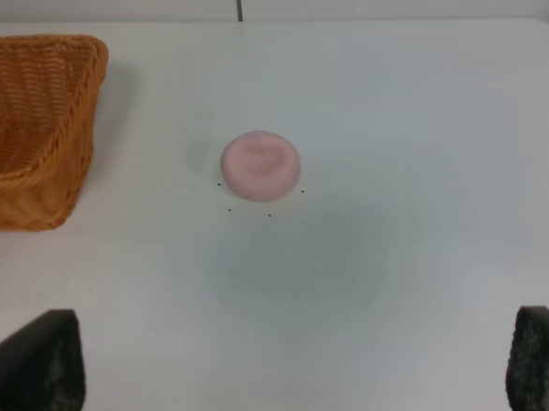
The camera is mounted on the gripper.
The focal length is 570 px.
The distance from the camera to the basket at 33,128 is 0.55 m.
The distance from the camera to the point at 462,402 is 0.38 m.
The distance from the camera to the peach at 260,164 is 0.49 m.
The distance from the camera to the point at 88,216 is 0.49 m.
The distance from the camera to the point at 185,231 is 0.48 m.
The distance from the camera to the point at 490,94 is 0.58 m.
